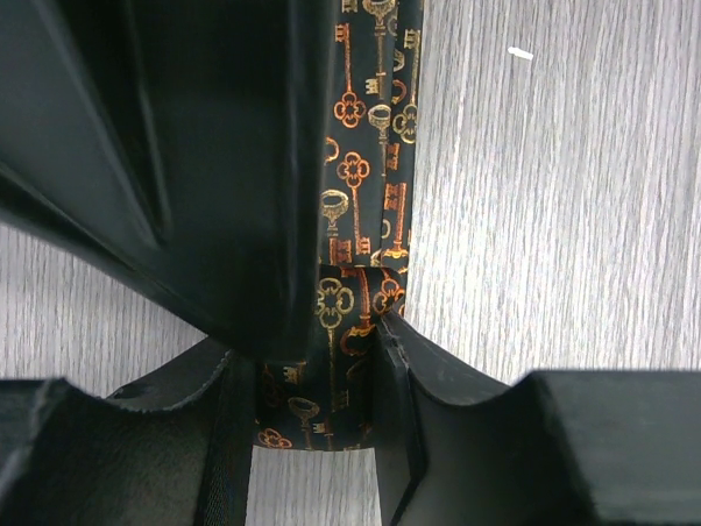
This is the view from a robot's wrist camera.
[request] What distance is the fabric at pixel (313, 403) from the robot's fingertips?
[reply] Approximately 1.2 inches
